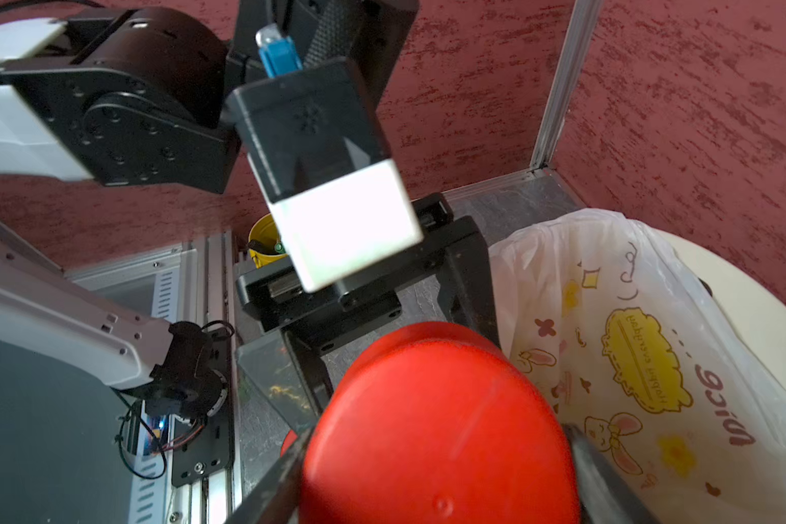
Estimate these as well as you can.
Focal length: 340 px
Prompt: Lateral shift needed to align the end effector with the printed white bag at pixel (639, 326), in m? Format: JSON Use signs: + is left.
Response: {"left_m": -0.197}

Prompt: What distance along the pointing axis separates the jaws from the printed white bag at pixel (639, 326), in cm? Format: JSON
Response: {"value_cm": 20.7}

